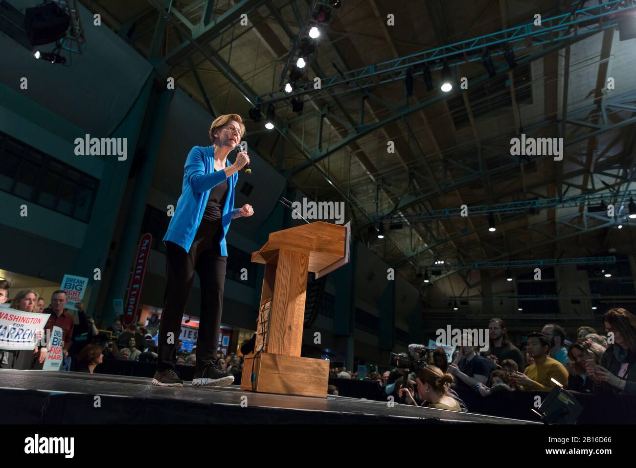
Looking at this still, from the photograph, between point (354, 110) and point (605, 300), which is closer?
point (354, 110)

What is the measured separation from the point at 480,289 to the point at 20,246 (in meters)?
28.5

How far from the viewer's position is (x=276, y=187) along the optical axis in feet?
48.7

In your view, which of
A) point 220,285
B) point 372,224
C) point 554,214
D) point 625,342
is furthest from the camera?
point 554,214

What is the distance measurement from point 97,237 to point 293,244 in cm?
861

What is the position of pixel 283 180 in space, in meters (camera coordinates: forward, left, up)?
(14.98, 1.24, 1.95)

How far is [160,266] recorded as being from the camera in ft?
38.2

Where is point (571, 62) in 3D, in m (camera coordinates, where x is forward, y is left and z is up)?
(12.73, -7.84, 5.31)

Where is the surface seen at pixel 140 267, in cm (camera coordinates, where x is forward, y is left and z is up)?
(998, 431, -80)

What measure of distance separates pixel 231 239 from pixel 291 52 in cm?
681

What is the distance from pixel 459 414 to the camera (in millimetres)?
1676

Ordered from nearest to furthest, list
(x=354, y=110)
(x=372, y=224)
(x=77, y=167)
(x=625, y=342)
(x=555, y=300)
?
(x=625, y=342), (x=77, y=167), (x=354, y=110), (x=372, y=224), (x=555, y=300)

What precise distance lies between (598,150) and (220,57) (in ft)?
52.9

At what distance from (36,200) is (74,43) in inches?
142

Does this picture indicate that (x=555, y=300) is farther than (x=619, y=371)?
Yes

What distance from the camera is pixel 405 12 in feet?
33.9

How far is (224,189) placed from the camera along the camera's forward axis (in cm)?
217

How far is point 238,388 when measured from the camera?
2.42 meters

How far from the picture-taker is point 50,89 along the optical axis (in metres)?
9.20

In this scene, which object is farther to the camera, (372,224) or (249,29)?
(372,224)

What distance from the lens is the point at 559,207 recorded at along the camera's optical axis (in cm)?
1667

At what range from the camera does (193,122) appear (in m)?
11.4

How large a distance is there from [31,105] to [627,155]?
21575 mm
